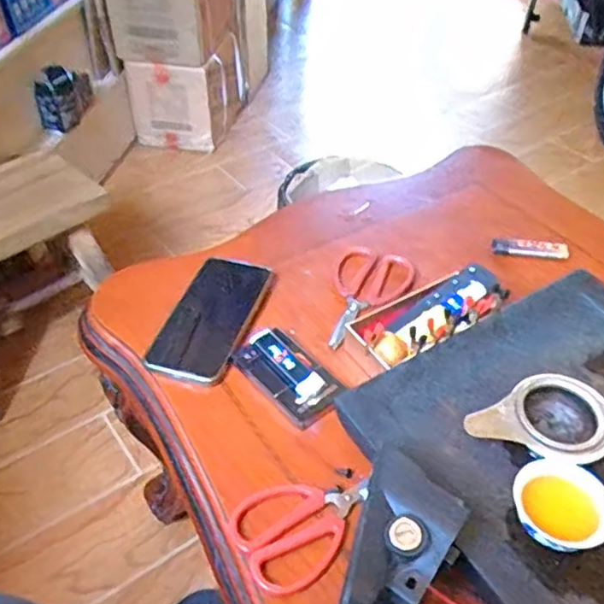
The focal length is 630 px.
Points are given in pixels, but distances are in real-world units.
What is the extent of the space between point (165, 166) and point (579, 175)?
109.8cm

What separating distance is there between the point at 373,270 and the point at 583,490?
337mm

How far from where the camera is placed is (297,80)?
2.17 meters

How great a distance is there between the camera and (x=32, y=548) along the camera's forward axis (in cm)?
98.1

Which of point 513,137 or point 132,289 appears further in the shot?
point 513,137

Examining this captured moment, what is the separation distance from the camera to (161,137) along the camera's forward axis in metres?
1.72

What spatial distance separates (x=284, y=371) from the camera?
1.899 feet

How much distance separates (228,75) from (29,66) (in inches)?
24.05

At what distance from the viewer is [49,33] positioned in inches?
49.62

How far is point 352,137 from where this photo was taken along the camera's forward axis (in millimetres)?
2515

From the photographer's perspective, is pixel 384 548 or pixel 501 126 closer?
pixel 384 548

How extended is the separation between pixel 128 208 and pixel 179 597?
102.4 cm

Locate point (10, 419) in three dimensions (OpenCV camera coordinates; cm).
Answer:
(-52.7, 21.2, 113.4)

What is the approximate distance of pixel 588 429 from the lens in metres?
0.48

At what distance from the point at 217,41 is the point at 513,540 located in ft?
4.82

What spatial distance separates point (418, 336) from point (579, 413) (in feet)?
0.47

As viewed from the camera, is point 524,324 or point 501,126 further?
point 501,126

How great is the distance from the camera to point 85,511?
103.3 cm

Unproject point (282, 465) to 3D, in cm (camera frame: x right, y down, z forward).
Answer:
(-1.6, 13.6, 52.1)

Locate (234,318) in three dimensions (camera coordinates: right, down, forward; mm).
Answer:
(-75, 18, 694)

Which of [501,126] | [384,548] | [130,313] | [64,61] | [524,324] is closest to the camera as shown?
[384,548]

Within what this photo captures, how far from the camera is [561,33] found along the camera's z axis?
213.3cm

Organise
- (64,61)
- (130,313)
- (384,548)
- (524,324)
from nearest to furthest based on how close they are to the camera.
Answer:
1. (384,548)
2. (524,324)
3. (130,313)
4. (64,61)
